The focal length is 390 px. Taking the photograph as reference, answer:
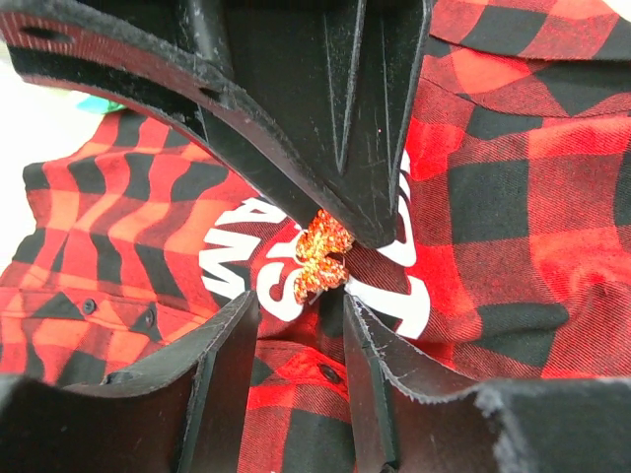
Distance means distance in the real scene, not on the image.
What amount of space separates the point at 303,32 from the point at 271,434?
7.50 inches

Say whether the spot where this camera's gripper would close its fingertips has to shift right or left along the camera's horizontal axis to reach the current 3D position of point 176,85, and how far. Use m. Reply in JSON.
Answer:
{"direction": "left", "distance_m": 0.025}

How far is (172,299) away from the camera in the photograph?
26.6cm

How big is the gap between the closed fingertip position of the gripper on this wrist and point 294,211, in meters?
0.038

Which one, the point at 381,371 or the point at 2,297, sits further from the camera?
the point at 2,297

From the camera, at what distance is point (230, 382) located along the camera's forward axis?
9.7 cm

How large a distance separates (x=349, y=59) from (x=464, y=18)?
0.625 ft

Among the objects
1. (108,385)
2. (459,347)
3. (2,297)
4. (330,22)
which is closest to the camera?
(108,385)

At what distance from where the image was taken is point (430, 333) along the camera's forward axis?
0.595 feet

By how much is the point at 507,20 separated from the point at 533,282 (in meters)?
0.162

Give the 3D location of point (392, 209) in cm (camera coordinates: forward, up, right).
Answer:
(13.1, 1.0, 2.4)

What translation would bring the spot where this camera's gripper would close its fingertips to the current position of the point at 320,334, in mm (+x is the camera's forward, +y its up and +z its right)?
(60, -27, 8)

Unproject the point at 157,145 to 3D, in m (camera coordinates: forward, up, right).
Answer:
(0.342, 0.084, -0.147)

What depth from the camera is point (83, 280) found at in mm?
317

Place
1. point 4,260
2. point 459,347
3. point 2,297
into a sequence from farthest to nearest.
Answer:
point 4,260 → point 2,297 → point 459,347

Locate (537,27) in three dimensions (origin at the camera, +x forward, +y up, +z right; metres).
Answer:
(0.219, 0.123, 0.124)

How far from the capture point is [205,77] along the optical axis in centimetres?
8.1

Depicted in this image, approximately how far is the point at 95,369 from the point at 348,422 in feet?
0.659

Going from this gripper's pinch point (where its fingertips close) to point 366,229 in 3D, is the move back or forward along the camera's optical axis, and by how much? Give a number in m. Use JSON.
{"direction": "back", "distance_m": 0.019}

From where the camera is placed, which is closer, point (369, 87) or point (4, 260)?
point (369, 87)

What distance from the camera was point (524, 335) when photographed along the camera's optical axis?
168 millimetres

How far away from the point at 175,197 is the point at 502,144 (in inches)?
9.37

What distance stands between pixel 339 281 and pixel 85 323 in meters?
0.258

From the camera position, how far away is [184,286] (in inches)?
9.99

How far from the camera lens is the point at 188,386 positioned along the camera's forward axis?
0.224 ft

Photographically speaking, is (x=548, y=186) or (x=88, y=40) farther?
(x=548, y=186)

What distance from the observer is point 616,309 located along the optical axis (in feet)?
0.503
